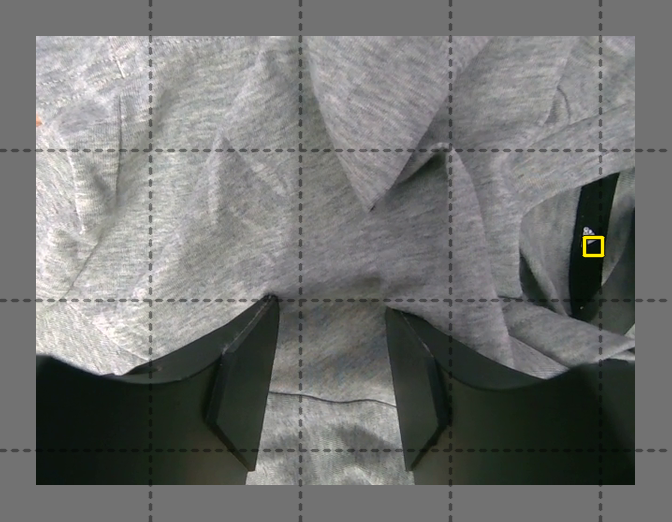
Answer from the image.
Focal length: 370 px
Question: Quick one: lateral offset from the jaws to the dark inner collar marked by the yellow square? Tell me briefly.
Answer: I'd say 9.4 centimetres to the right.

